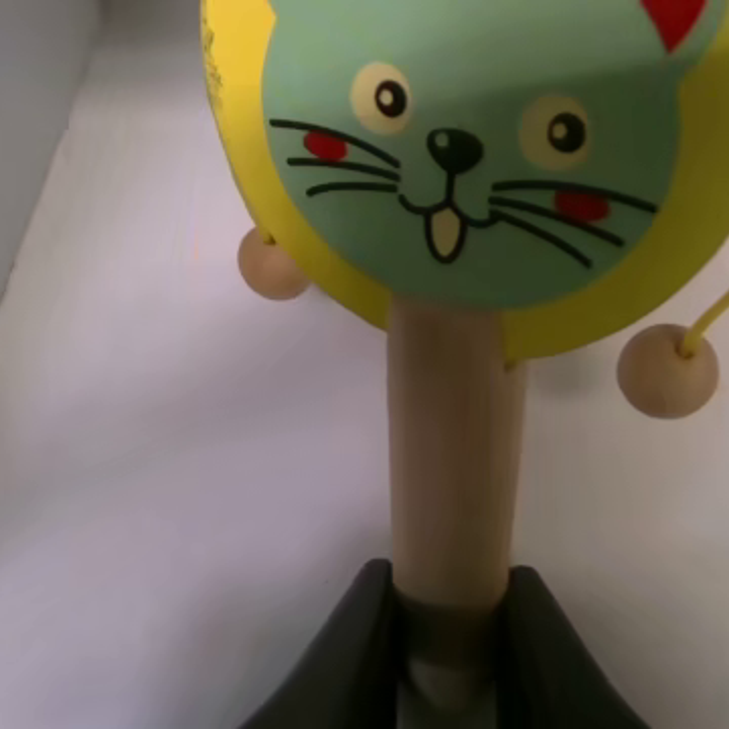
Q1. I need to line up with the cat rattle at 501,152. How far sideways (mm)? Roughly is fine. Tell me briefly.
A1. Estimate: 4 mm to the right.

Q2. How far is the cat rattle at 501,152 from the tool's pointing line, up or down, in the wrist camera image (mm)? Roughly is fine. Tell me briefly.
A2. Move 63 mm up.

